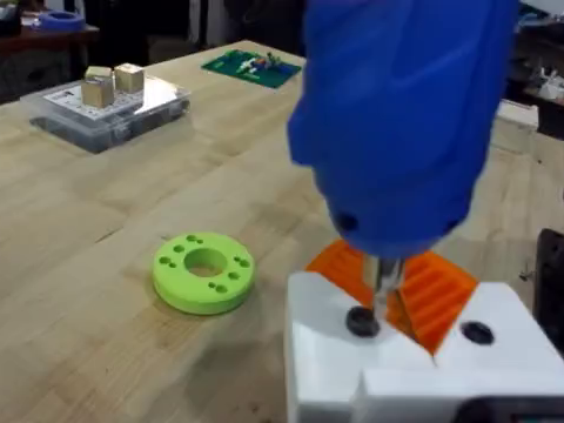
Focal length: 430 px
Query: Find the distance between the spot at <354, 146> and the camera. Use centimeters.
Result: About 11.5 cm
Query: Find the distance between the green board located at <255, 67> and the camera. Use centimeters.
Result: About 88.0 cm
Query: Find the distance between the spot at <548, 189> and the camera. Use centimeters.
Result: About 63.9 cm
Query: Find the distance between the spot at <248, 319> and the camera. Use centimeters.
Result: About 34.9 cm
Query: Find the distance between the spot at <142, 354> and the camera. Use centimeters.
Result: About 30.6 cm
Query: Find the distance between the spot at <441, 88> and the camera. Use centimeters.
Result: About 10.4 cm
